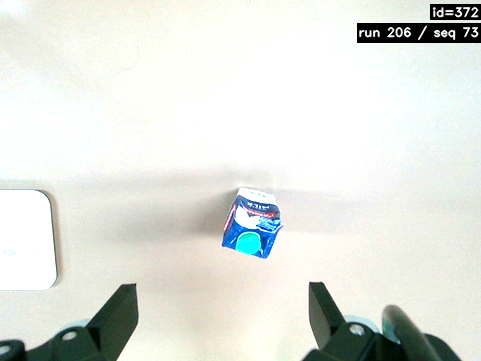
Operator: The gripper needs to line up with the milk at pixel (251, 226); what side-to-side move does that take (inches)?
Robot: 1 inch right
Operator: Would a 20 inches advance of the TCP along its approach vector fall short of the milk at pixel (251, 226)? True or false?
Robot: false
